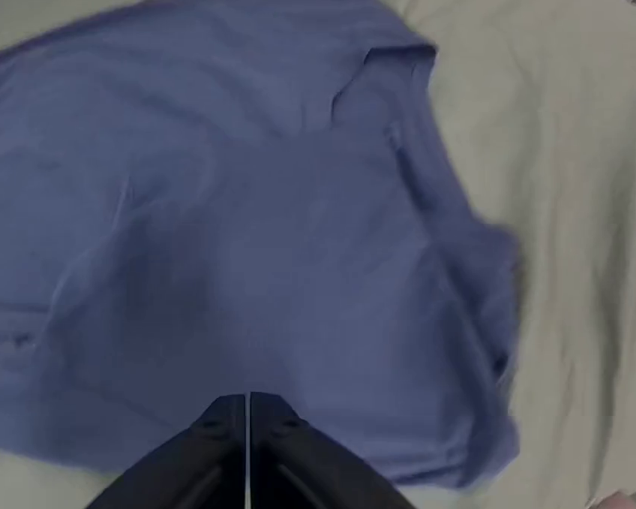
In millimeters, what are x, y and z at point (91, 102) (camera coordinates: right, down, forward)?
(-194, -132, 316)

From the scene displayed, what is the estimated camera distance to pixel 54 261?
0.230 meters

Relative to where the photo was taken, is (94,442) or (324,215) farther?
(324,215)

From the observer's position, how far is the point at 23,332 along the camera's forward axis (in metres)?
0.204

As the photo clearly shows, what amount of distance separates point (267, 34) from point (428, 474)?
0.357 m

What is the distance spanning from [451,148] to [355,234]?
94mm

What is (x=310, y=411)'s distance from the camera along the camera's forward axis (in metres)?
0.185

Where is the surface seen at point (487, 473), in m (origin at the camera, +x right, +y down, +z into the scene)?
(0.079, 0.098, 0.169)

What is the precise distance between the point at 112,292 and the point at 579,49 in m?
0.433

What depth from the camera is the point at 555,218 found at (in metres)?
0.233

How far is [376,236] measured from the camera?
234 millimetres

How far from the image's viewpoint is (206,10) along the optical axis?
1.278ft

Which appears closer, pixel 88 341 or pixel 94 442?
pixel 94 442

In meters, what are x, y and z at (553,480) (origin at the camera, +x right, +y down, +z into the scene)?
(0.112, 0.104, 0.163)

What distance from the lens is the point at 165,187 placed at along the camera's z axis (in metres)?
0.257

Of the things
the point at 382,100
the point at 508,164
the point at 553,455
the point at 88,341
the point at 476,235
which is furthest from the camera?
the point at 382,100

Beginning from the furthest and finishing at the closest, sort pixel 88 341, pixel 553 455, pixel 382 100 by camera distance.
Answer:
pixel 382 100
pixel 88 341
pixel 553 455

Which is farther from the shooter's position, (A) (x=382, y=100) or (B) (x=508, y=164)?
(A) (x=382, y=100)

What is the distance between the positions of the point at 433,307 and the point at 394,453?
0.073m

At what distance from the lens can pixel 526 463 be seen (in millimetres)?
169

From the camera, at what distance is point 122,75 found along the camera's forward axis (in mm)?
334

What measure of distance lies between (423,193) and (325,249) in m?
0.070

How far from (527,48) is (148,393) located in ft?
1.286
